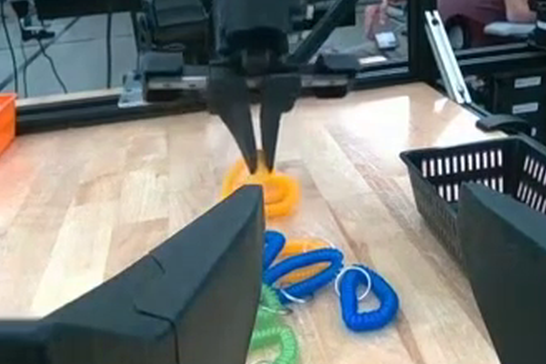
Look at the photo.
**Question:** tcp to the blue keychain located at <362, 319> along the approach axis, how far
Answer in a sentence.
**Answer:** The approach depth from the fingertips to the blue keychain located at <362, 319> is about 17.0 cm.

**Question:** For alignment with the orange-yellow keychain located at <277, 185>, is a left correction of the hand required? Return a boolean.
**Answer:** true

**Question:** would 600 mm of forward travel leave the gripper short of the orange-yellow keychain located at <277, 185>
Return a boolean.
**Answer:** false

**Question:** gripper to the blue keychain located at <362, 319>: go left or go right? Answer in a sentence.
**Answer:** Relative to my fingers, the blue keychain located at <362, 319> is on my right.

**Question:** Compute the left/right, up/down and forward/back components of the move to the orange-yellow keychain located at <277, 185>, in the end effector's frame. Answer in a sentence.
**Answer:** Shift 3.7 cm to the left, 17.4 cm down and 33.5 cm forward.

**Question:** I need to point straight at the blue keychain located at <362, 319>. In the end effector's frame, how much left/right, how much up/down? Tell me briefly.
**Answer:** You'd move 2.4 cm to the right and 18.0 cm down.

